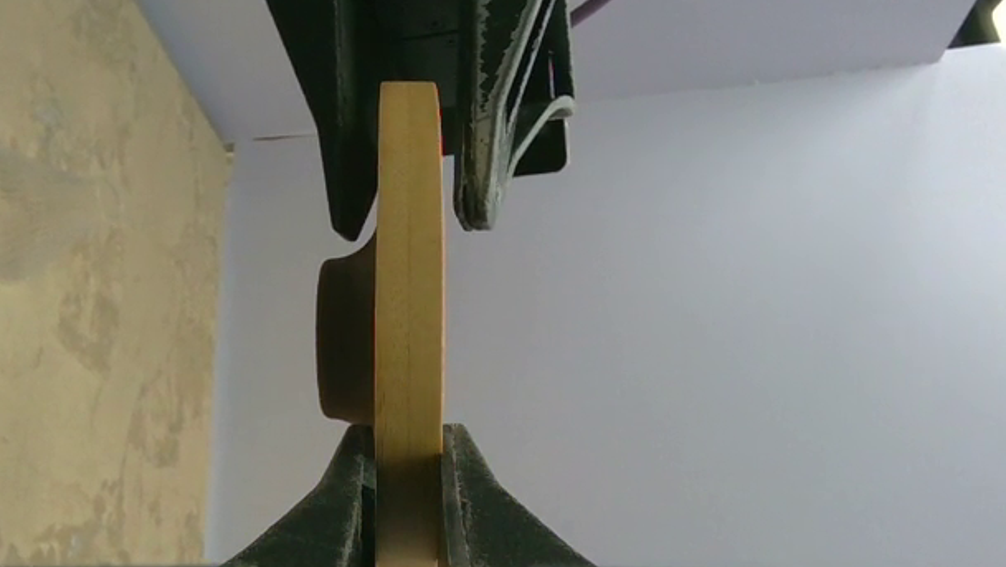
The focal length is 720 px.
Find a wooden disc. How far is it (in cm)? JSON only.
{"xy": [410, 240], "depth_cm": 12.2}
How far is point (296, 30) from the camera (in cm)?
18.6
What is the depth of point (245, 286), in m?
0.909
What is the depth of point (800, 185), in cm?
83.0
